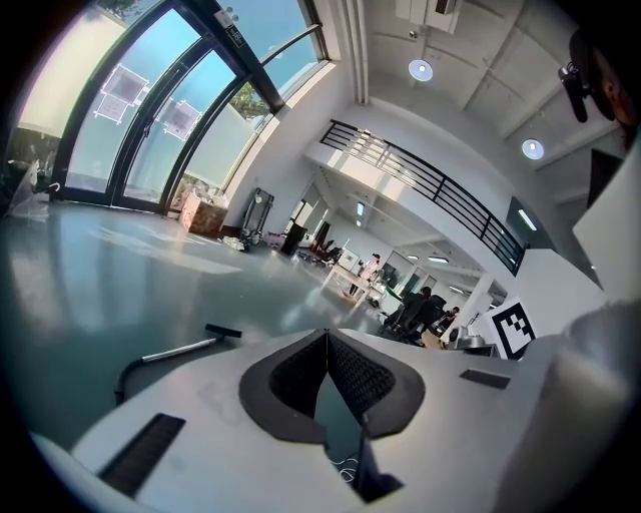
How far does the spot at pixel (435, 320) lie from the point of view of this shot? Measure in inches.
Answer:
83.4 inches
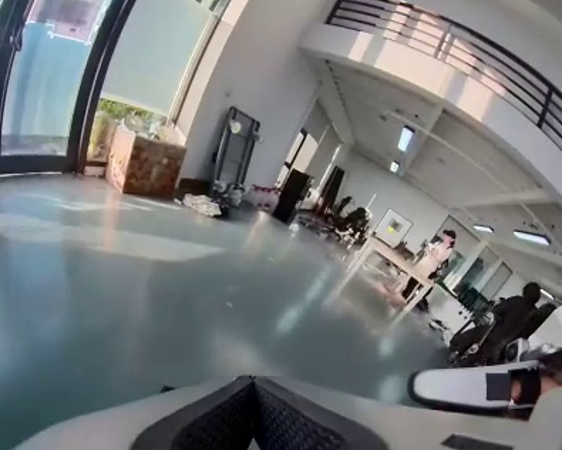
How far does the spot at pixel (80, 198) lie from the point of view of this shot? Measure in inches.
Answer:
47.9 inches
